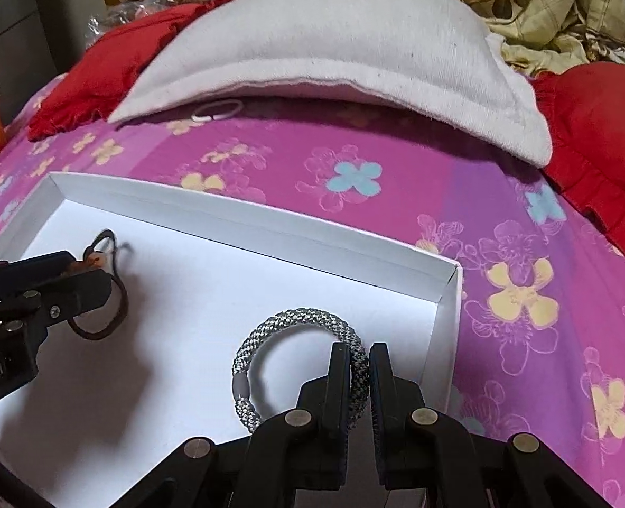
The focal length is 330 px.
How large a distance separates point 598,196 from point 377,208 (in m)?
0.178

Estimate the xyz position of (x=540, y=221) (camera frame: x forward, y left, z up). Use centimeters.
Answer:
(17.4, -14.7, 2.4)

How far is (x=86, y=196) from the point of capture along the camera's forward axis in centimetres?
22.2

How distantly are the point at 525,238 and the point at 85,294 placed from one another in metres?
0.241

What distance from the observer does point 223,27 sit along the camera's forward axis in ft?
0.802

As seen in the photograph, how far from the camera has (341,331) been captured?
0.136 m

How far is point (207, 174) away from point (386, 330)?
0.571ft

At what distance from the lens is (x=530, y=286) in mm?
151

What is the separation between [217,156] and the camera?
24.9cm

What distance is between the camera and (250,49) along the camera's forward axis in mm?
232

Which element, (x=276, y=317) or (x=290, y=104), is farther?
(x=290, y=104)

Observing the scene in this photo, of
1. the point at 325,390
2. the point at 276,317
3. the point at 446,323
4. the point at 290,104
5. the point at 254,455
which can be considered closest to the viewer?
the point at 254,455

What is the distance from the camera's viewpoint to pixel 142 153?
27.1 cm

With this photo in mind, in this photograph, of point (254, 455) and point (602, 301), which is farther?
point (602, 301)

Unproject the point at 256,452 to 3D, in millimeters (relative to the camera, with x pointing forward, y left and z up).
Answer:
(62, 14, -43)

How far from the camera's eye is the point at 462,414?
0.118m

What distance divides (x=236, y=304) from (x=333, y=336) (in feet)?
0.172

